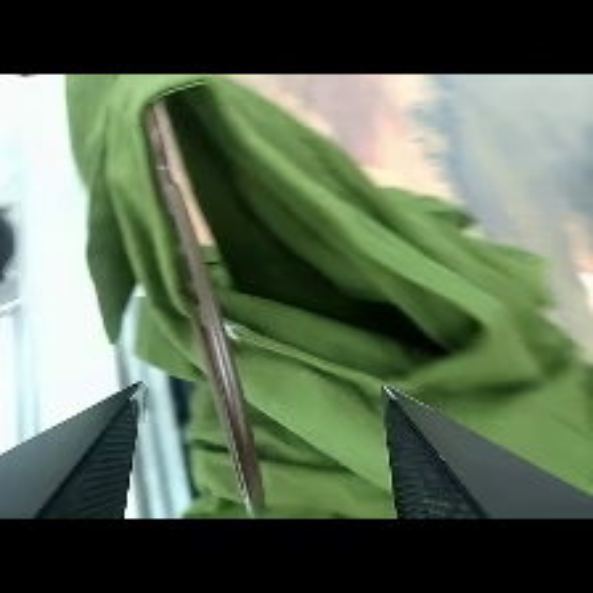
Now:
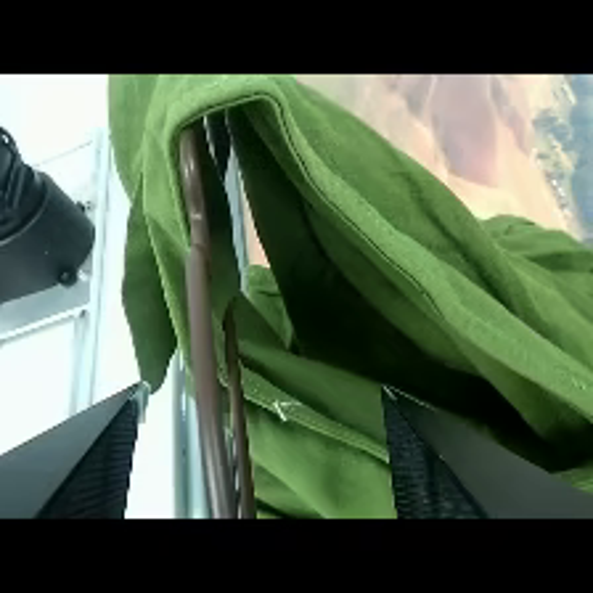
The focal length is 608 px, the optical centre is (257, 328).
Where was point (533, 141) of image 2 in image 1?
[407, 129]
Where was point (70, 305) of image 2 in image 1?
[0, 301]
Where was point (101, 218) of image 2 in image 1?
[24, 217]
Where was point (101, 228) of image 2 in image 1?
[25, 227]
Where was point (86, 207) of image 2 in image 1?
[4, 209]
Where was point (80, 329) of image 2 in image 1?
[14, 322]
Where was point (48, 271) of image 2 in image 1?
out of view
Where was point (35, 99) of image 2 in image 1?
out of view
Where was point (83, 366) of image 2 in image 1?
[21, 356]
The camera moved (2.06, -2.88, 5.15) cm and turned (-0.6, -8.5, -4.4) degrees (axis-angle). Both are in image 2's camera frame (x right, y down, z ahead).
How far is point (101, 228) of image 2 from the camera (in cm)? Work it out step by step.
In image 1: (25, 227)
Lens distortion: small
With the camera's turn undone = (25, 227) rotated by (0.6, 8.5, 4.4) degrees = (131, 211)
Parallax in x = 131 - 101 = 30 px
Pixels from centre = 131 - 257 = -126 px
Depth = (focal length * move right - pixels from centre * move ahead) / parallax = (608 * 2.06 - (-126) * 5.15) / 30 = (1252.48 - (-648.9)) / 30 = 1901.38 / 30 = 63.4 cm
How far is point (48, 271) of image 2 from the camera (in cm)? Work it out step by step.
In image 1: out of view, so can't triangulate
Estimated depth ~ 60.5 cm
